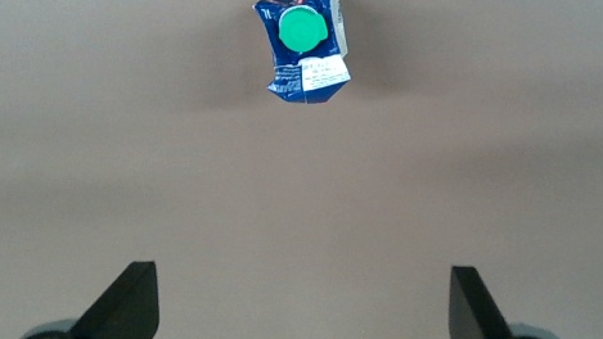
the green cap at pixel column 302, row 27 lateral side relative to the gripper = left
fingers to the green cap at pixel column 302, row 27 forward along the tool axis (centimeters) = 20.7
